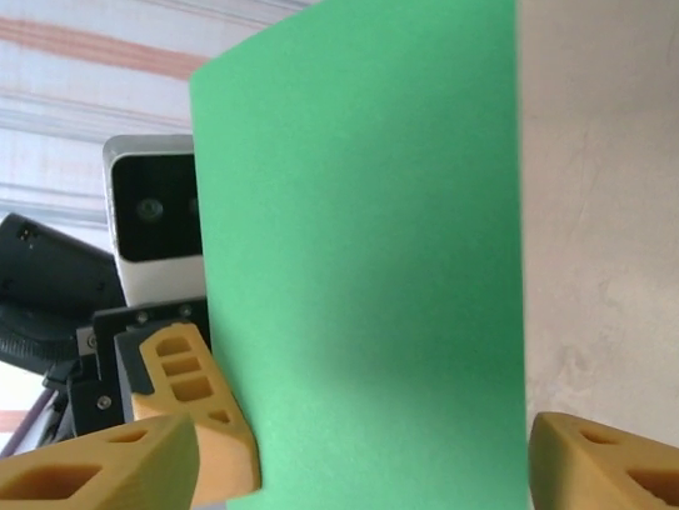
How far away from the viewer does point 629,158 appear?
12.32 inches

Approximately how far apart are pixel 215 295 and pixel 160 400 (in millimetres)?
32

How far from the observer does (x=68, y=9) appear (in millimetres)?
623

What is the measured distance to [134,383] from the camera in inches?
5.55

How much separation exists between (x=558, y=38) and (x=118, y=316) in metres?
0.397

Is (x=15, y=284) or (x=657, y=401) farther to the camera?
(x=657, y=401)

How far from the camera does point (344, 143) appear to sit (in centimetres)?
9.4

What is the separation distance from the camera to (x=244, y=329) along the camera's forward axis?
129 mm

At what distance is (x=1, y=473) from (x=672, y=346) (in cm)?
30.9

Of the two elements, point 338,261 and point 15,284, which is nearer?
point 338,261

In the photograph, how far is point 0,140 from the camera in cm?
61.7

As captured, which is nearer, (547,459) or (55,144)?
(547,459)

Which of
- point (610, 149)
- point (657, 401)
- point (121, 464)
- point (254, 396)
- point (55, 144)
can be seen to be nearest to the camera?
point (121, 464)

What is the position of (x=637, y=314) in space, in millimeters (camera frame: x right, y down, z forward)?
(184, 37, 294)

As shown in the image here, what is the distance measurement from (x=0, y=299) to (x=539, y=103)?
1.325ft

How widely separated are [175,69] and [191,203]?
0.558 m

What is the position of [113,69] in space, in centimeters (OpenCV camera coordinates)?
(-29.3, -24.1, 64.7)

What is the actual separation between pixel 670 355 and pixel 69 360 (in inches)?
12.59

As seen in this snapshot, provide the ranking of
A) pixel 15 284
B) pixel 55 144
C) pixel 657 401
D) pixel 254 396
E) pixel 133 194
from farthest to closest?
pixel 55 144, pixel 657 401, pixel 15 284, pixel 133 194, pixel 254 396

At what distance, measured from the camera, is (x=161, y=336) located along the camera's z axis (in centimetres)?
16.4

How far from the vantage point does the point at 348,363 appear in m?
0.101

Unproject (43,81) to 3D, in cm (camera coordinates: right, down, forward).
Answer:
(-37.0, -21.7, 62.7)

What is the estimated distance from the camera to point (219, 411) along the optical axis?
0.134 metres
